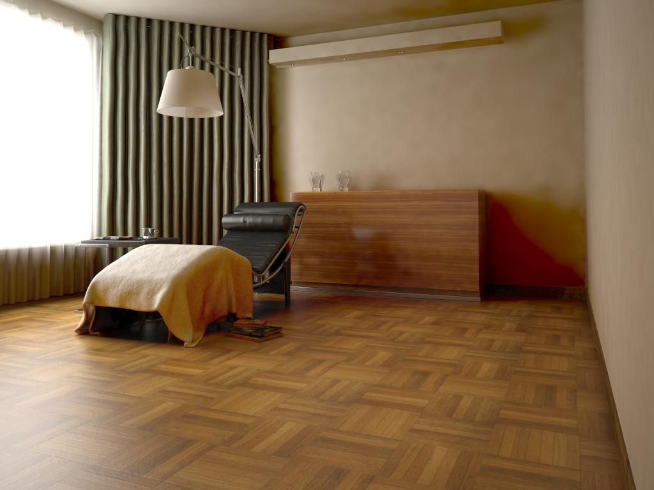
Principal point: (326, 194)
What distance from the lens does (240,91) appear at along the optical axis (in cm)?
545

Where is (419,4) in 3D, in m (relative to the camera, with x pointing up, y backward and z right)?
(1.61, -4.78, 0.79)

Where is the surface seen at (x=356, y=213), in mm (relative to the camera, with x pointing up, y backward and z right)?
(-166, -4897, 252)

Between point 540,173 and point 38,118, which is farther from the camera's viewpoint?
point 540,173

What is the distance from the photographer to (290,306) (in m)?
4.28

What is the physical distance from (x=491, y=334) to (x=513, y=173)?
6.26ft

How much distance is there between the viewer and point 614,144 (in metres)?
1.78

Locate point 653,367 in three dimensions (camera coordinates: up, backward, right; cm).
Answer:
(-31, -100, 58)

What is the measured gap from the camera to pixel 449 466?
1.62 metres

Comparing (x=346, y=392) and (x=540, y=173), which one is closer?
(x=346, y=392)

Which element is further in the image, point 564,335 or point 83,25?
point 83,25

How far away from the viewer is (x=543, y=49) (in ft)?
15.6

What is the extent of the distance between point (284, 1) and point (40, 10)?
197 centimetres

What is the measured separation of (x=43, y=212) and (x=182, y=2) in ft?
6.72

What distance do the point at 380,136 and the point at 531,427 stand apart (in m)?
3.63

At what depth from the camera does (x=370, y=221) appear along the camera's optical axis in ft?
15.9

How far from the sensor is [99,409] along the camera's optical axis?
209 centimetres

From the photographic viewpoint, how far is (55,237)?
460 centimetres

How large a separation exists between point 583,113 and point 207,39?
340 cm

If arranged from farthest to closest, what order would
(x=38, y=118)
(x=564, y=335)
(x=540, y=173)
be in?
(x=540, y=173), (x=38, y=118), (x=564, y=335)

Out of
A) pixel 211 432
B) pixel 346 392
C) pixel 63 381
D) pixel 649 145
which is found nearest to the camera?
pixel 649 145

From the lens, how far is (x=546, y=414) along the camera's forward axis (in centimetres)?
203

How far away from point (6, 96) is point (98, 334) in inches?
81.2
